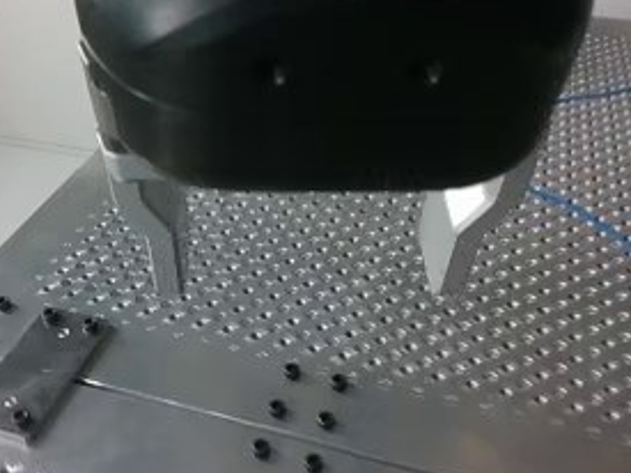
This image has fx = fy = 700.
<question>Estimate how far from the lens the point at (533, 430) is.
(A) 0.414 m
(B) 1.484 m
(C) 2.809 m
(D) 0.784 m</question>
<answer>(A)</answer>
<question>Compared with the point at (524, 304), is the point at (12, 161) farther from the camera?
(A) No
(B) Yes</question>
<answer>(B)</answer>
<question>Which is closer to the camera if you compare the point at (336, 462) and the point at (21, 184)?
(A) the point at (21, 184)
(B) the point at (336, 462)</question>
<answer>(B)</answer>
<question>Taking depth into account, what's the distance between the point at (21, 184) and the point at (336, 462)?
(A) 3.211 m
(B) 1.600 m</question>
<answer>(B)</answer>
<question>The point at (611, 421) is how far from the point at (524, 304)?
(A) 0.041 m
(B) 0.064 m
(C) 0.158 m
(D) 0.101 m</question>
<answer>(D)</answer>
